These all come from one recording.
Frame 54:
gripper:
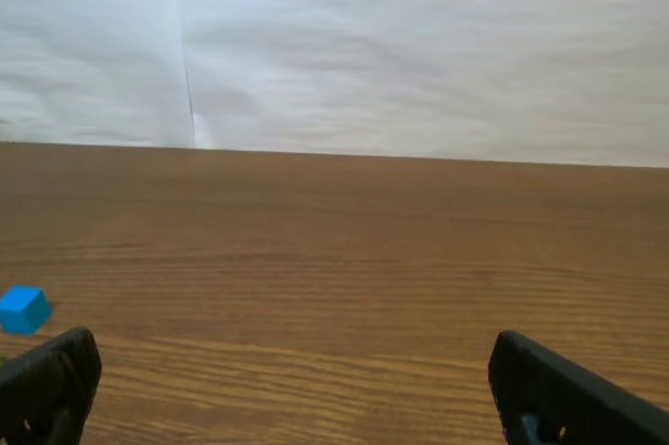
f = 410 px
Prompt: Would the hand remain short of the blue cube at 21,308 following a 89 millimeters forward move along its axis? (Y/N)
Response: Y

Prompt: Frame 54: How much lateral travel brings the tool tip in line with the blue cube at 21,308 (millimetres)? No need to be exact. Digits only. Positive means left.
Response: 217

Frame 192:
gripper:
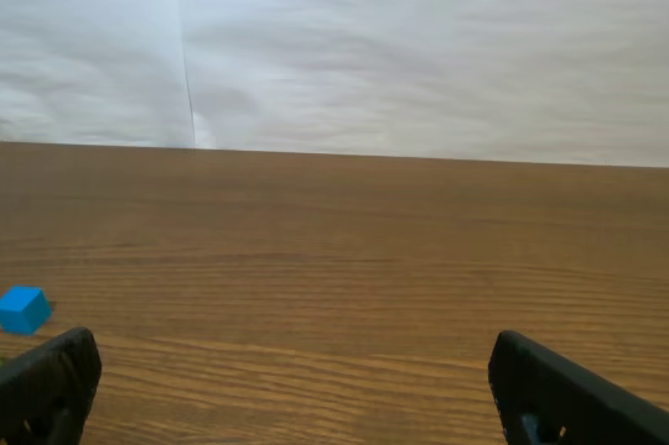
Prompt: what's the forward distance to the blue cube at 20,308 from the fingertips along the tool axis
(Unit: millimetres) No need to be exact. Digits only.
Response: 171

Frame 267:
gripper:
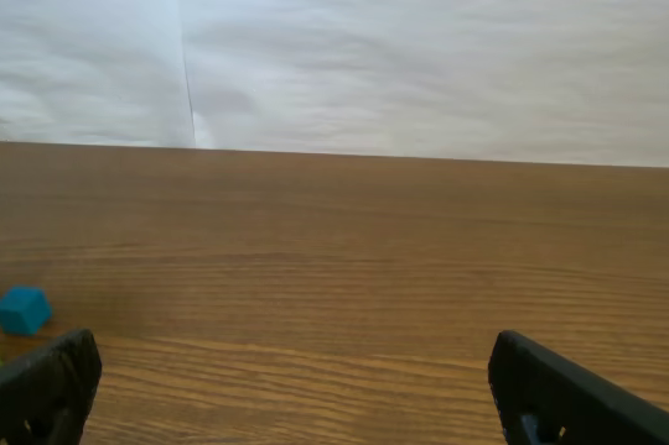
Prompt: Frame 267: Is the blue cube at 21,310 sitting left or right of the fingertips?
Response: left

